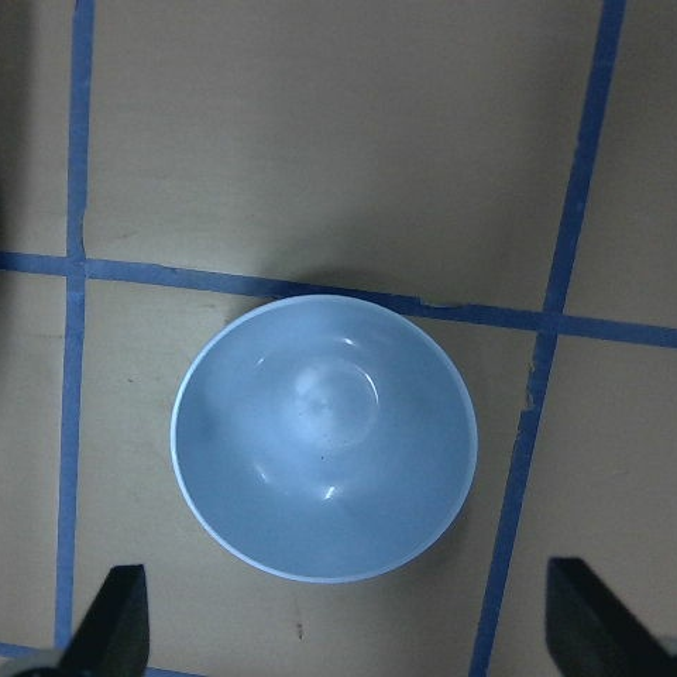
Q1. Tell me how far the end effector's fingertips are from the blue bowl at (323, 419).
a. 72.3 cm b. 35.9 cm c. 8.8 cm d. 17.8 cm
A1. d.

